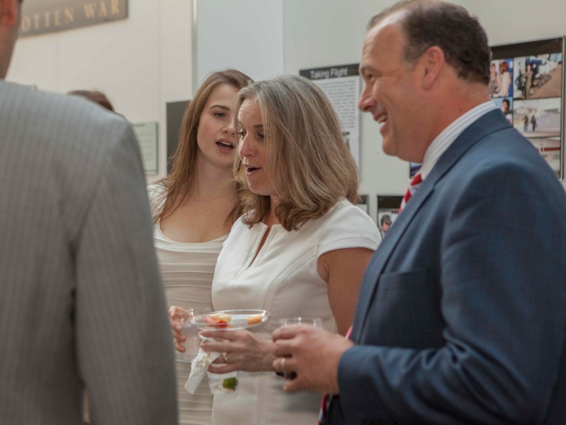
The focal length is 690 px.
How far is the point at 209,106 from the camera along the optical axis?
290 cm

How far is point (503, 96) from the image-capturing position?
3.08 meters

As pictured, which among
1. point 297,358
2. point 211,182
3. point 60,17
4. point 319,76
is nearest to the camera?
point 297,358

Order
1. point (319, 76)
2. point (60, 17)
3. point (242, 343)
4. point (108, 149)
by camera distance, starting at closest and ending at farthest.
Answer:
point (108, 149), point (242, 343), point (319, 76), point (60, 17)

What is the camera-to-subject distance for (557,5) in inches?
118

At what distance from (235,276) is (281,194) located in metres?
0.30

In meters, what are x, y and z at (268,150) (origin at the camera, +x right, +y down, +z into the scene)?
(-0.05, -0.20, 2.26)

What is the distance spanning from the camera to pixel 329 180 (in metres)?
2.27

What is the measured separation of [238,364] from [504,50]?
205 cm

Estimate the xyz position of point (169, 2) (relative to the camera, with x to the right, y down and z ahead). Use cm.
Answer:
(-70, -130, 427)

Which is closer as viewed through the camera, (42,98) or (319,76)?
(42,98)

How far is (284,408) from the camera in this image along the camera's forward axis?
2.05 meters

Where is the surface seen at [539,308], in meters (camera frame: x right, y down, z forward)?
(0.42, 0.16, 1.14)

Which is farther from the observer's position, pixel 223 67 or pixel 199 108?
pixel 223 67

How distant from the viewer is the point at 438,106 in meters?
1.39

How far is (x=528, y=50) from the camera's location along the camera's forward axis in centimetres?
304

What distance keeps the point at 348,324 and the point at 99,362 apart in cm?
106

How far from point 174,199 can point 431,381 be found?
6.17ft

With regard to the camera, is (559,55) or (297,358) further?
(559,55)

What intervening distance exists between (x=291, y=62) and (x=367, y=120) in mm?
657

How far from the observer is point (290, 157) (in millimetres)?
2254

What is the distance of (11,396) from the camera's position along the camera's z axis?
102 centimetres

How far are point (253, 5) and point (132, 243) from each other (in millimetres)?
3291
